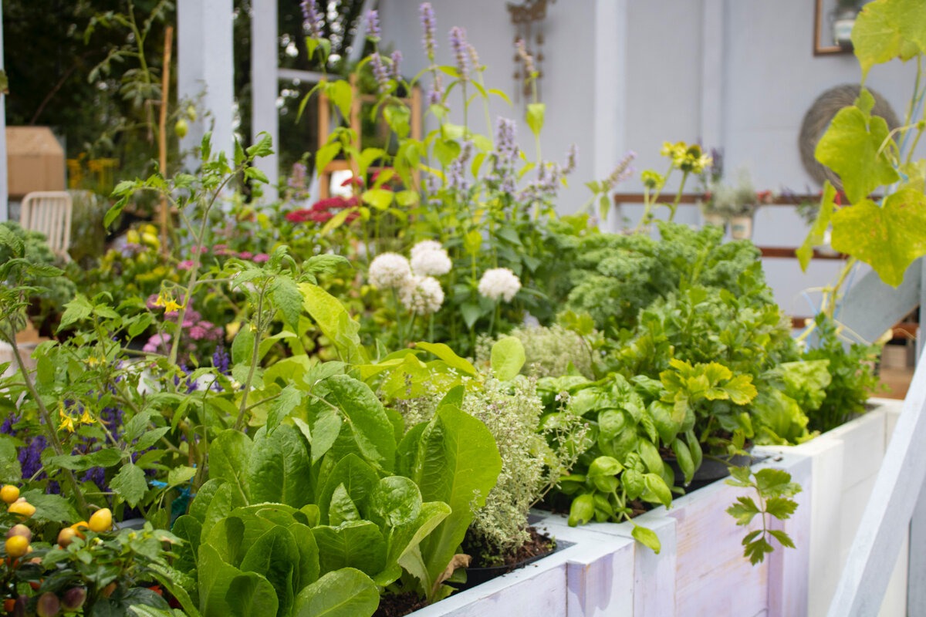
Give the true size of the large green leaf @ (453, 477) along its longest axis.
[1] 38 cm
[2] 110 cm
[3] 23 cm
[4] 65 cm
[3] 23 cm
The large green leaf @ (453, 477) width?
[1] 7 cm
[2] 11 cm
[2] 11 cm
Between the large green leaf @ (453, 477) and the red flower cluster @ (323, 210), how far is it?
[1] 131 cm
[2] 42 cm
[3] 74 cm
[1] 131 cm
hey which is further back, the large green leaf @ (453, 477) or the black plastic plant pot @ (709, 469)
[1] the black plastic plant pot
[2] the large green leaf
[1] the black plastic plant pot
